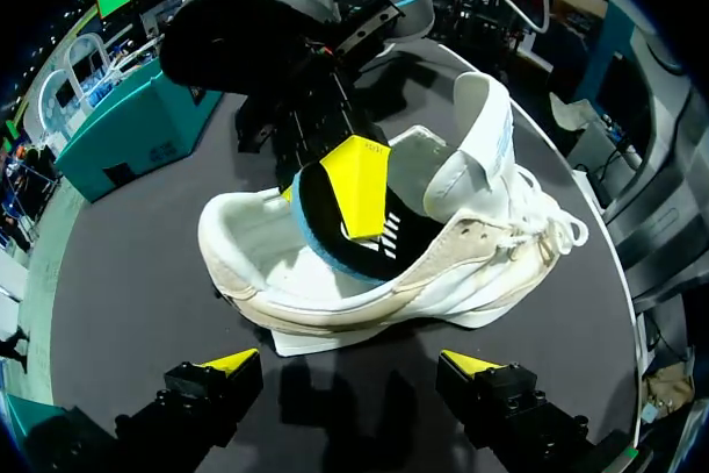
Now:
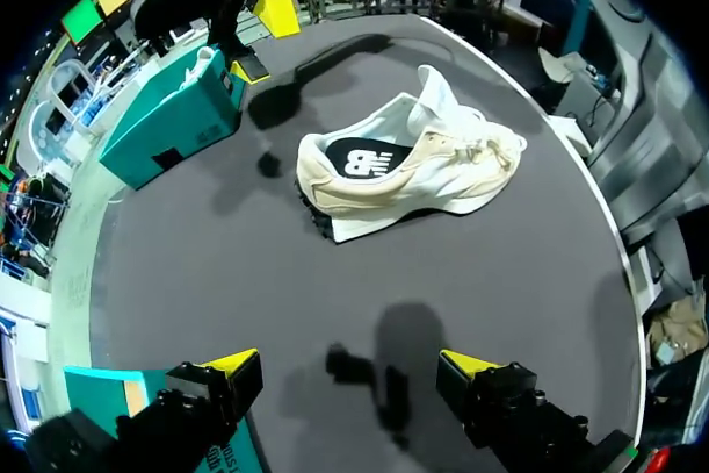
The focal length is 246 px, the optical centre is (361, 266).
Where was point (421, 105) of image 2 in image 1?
[466, 156]
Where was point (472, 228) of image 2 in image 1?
[485, 347]
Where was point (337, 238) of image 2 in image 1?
[280, 352]
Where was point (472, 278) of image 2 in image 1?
hidden
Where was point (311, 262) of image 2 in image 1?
hidden
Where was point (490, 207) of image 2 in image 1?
[513, 314]
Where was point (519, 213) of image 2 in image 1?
[546, 319]
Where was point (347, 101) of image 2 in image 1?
hidden
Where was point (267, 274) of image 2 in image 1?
hidden
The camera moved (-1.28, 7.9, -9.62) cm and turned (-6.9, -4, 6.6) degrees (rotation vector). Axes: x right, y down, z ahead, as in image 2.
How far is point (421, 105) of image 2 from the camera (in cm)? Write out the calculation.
Match in image 1: (466, 156)
Lens distortion: too large to triangulate
Depth ≈ 15.9 cm
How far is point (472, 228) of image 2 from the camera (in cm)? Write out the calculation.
Match in image 1: (485, 347)
Lens distortion: too large to triangulate
Depth ≈ 27.3 cm
